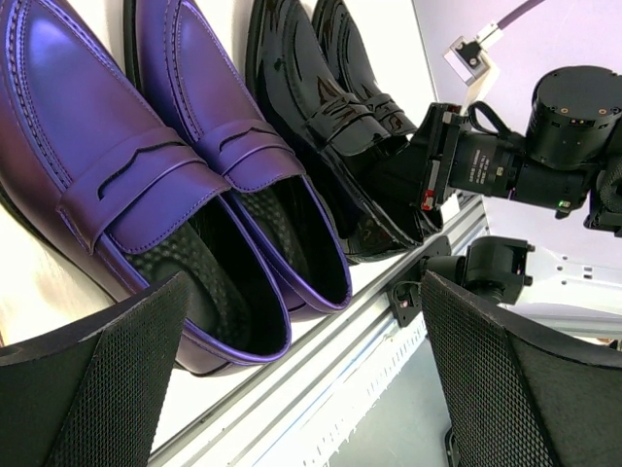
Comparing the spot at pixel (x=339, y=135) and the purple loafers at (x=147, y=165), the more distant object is the spot at pixel (x=339, y=135).
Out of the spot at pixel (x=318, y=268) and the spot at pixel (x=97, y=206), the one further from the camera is the spot at pixel (x=318, y=268).
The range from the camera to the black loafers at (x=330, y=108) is 36.0 cm.
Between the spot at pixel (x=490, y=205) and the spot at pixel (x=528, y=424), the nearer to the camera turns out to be the spot at pixel (x=528, y=424).
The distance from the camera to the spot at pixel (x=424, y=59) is 68.1 cm.
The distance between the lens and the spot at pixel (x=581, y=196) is 31.8 cm.
